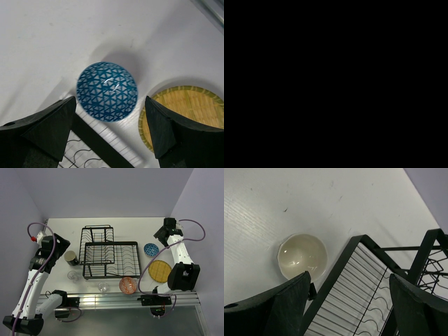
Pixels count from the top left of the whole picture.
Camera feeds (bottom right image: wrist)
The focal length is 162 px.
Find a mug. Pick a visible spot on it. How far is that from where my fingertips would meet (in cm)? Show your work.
Where the fingertips would meet: at (349, 276), depth ~ 14.9 cm
Mug: at (302, 257), depth ~ 27.2 cm
Forward = object depth - fingertip depth = 27.2 - 14.9 = 12.3 cm
Right of the fingertips ~ -8.3 cm
Down from the fingertips ~ -1.7 cm
Distance = sqrt(forward**2 + right**2 + down**2) = sqrt(12.3**2 + (-8.3)**2 + (-1.7)**2) = 14.9 cm
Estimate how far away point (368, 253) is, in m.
0.460
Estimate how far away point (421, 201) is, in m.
0.618
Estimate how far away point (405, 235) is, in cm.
56.7
